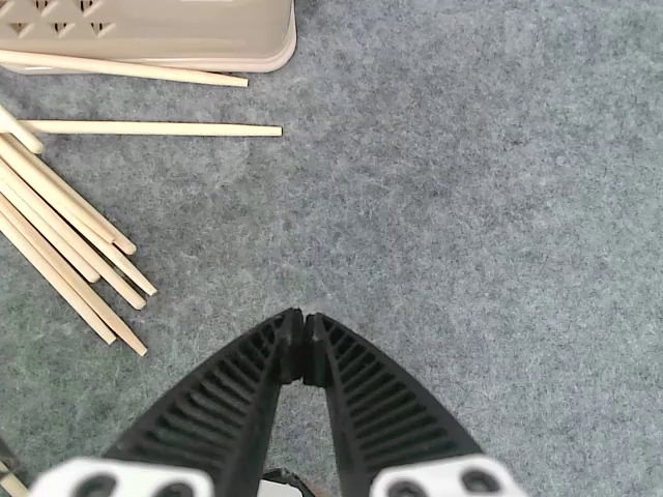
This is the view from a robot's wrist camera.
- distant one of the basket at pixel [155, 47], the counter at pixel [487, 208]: the counter
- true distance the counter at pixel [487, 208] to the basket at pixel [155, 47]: 7.1 inches
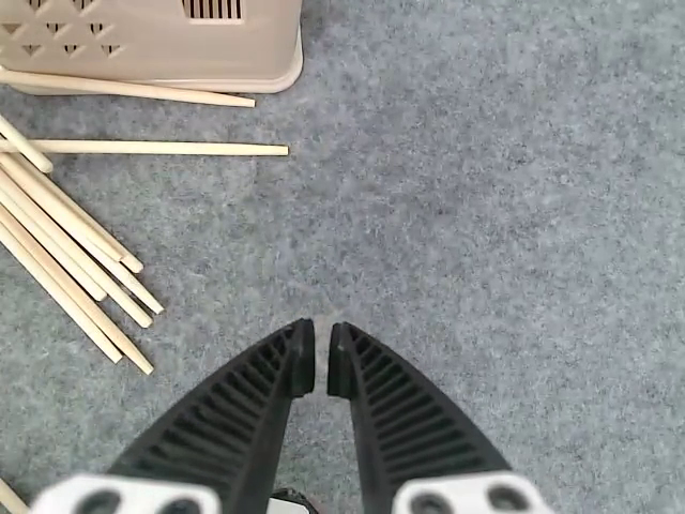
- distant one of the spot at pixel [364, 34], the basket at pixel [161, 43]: the spot at pixel [364, 34]
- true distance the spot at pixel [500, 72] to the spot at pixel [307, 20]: 4.3 inches
